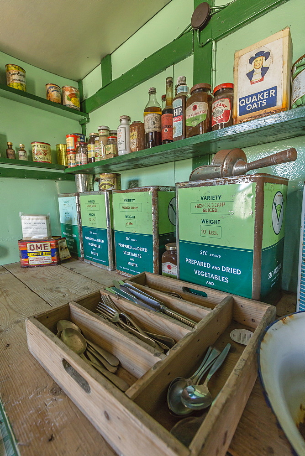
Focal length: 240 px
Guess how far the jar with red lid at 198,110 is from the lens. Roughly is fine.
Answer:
78 cm.
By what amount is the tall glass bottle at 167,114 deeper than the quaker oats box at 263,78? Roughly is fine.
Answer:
26 cm.
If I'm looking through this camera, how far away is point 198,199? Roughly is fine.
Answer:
70 cm.
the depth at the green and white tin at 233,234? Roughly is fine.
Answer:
64 cm.
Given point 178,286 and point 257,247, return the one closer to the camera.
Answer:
Point 257,247.
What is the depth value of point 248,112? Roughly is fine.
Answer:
68 cm.
